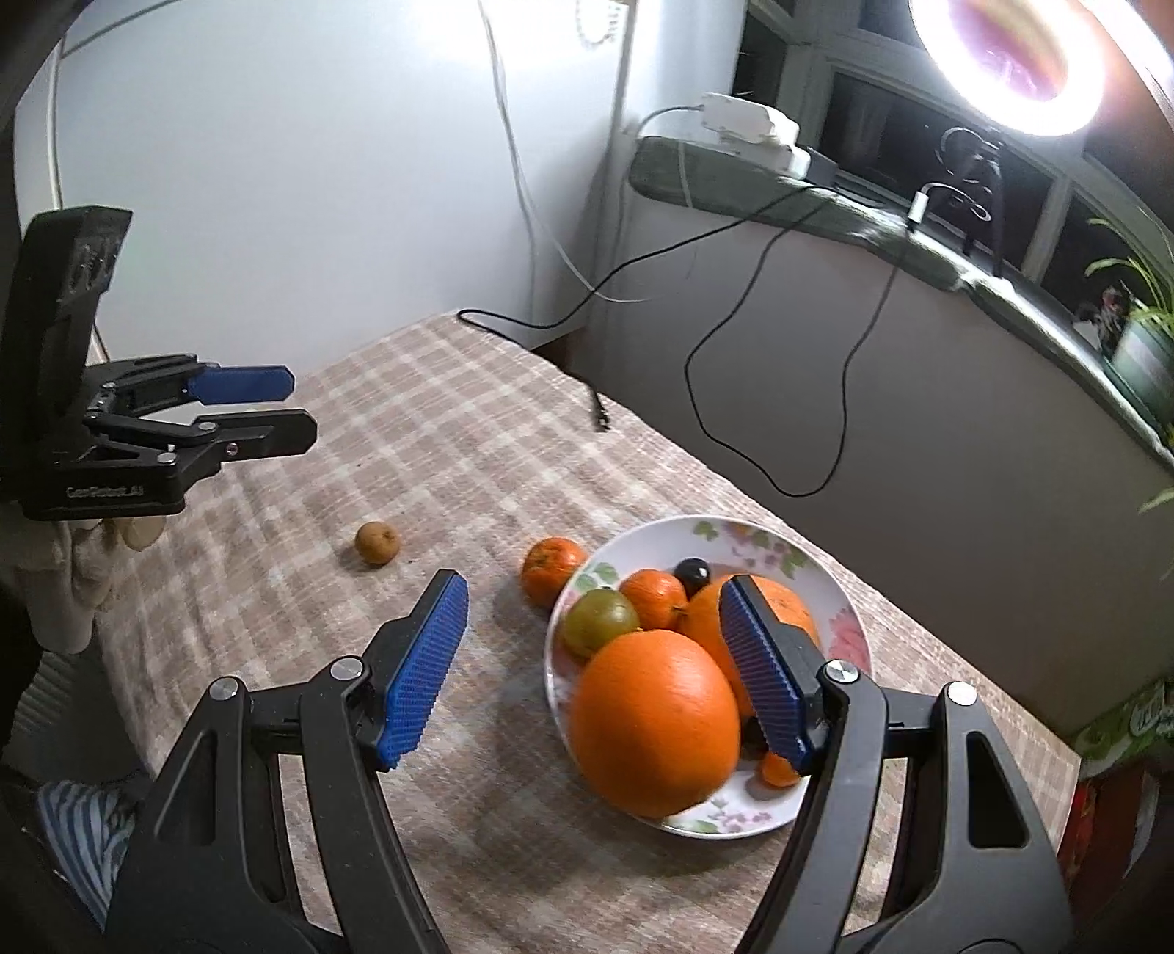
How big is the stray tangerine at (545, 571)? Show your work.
Real size ≈ 4.0 cm
Edges: (527, 599), (568, 539)
Size in the image = sqrt((568 - 527)^2 + (599 - 539)^2) = 73 px
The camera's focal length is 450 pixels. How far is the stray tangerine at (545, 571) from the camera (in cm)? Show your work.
Depth = focal length * real size / size in the image = 450 * 4.0 / 73 = 24.7 cm
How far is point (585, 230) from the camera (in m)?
0.585
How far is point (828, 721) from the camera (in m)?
0.064
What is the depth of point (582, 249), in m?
0.607
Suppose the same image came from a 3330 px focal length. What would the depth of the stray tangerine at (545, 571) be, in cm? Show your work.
Depth = focal length * real size / size in the image = 3330 * 4.0 / 73 = 182.5 cm
